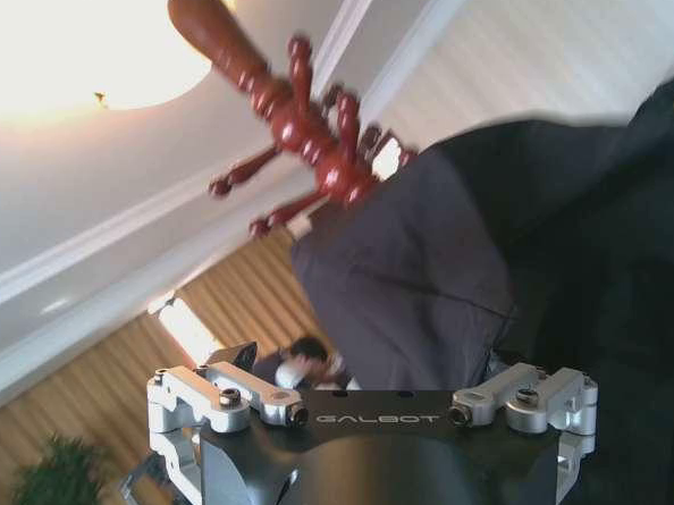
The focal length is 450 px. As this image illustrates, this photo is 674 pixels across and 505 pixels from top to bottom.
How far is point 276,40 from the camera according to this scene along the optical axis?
2.608 m

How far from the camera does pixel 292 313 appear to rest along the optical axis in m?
5.029

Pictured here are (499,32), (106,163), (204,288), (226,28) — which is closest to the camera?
(226,28)

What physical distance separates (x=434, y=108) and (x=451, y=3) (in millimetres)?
868

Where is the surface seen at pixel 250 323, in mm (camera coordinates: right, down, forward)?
(-937, 772, 4820)

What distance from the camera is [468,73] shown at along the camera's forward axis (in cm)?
361.5

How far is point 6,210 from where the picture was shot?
7.269 feet

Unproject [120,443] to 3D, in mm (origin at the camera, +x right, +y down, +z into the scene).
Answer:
(-1922, 1697, 3953)

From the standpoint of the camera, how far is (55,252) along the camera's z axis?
287.6 cm

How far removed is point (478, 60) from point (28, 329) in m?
4.090

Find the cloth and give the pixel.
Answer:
[438,269]

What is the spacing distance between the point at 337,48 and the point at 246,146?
3.545ft

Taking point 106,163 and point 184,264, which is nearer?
point 106,163

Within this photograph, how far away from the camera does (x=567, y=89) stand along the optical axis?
3.178 meters

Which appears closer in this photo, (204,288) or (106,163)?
(106,163)

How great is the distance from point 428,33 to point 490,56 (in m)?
0.567

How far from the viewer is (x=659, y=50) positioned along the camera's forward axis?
2712 mm

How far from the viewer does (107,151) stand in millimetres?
2385
